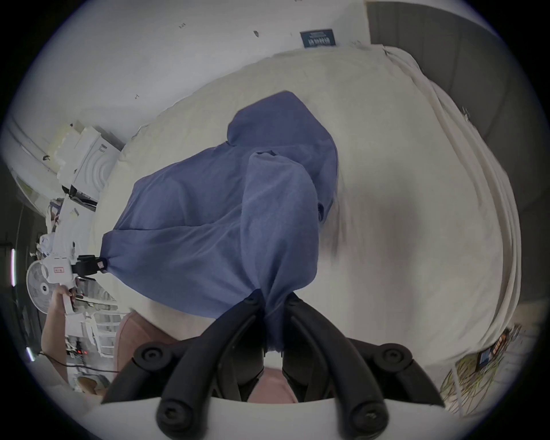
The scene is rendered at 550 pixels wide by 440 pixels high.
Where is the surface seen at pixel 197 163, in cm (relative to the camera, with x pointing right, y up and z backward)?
(-17.6, 12.9, -32.9)

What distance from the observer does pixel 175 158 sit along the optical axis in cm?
39.6

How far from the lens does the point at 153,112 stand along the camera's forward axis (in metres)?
0.858

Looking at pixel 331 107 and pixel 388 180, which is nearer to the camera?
pixel 388 180

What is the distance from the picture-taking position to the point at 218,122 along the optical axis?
0.381 metres

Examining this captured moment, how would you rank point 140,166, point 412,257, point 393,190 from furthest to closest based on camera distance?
point 140,166, point 393,190, point 412,257

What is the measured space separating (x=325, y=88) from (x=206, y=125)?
13.40 inches

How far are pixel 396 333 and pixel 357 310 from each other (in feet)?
0.211

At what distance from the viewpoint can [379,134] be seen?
212mm

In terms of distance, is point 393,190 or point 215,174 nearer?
point 393,190

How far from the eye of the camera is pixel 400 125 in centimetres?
20.1

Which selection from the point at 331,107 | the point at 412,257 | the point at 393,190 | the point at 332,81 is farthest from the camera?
the point at 332,81

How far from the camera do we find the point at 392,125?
208 millimetres

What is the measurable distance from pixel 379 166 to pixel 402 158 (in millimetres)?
46

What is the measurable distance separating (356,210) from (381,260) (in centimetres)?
7.2

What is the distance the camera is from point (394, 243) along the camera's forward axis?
6.53 inches

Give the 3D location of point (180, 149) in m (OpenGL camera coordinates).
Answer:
(-0.279, 0.208, -0.401)

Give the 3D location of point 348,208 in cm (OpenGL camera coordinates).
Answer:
(9.6, 1.5, -20.1)

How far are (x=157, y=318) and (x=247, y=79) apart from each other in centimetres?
79.7

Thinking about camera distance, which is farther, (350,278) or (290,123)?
(290,123)

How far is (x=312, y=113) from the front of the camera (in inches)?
10.80

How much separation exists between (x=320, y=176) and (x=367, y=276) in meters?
0.147

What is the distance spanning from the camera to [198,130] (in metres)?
0.406
